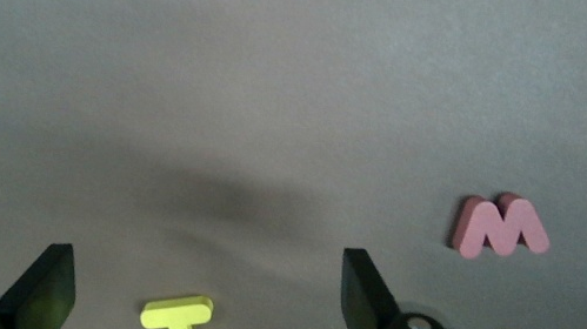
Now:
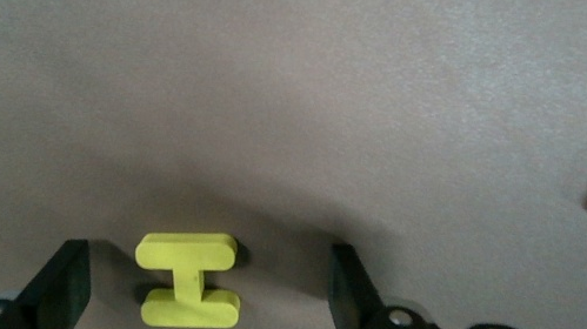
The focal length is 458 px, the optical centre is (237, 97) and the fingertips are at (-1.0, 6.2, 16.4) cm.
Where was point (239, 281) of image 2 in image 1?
[218, 328]
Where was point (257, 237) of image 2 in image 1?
[227, 298]
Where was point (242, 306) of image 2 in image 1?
out of view
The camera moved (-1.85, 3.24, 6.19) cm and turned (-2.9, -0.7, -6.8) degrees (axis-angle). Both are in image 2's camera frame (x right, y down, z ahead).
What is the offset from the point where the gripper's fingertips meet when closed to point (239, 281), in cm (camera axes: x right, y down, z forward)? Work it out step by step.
Match in image 1: (218, 328)
Lens distortion: small
With the camera's turn undone = (218, 328) rotated by (2.9, 0.7, 6.8) degrees = (199, 296)
Disparity in x = 199 − 239 = -40 px
Pixels from centre = 199 − 237 = -38 px
Depth = (focal length × move right − pixels from centre × move ahead) ÷ disparity = (458 × (-1.85) − (-38) × 6.19) ÷ (-40) = (-847.3 − (-235.22)) ÷ (-40) = -612.08 ÷ (-40) = 15.3 cm
Right of the camera = (x − centre x) × depth ÷ focal length = (239 − 237) × 15.3 ÷ 458 = 0.1 cm
Down from the camera = (y − centre y) × depth ÷ focal length = (281 − 97) × 15.3 ÷ 458 = 6.1 cm
Offset = (right, down, depth) − fingertips = (0.1, 6.1, 15.3) − (-1.0, 6.2, 16.4) = (1.1, -0.1, -1.1) cm
Would the fingertips close on that exact spot? yes
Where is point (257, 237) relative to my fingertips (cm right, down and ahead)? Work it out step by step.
Match in image 1: (227, 298)
Lens distortion: small
With the camera's turn undone = (227, 298) rotated by (2.9, 0.7, 6.8) degrees = (211, 269)
Disparity in x = 211 − 257 = -46 px
Pixels from centre = 211 − 237 = -26 px
Depth = (focal length × move right − pixels from centre × move ahead) ÷ disparity = (458 × (-1.85) − (-26) × 6.19) ÷ (-46) = (-847.3 − (-160.94)) ÷ (-46) = -686.36 ÷ (-46) = 14.9 cm
Right of the camera = (x − centre x) × depth ÷ focal length = (257 − 237) × 14.9 ÷ 458 = 0.7 cm
Down from the camera = (y − centre y) × depth ÷ focal length = (237 − 97) × 14.9 ÷ 458 = 4.6 cm
Offset = (right, down, depth) − fingertips = (0.7, 4.6, 14.9) − (-1.0, 6.2, 16.4) = (1.7, -1.6, -1.5) cm
Would the fingertips close on that exact spot? maybe
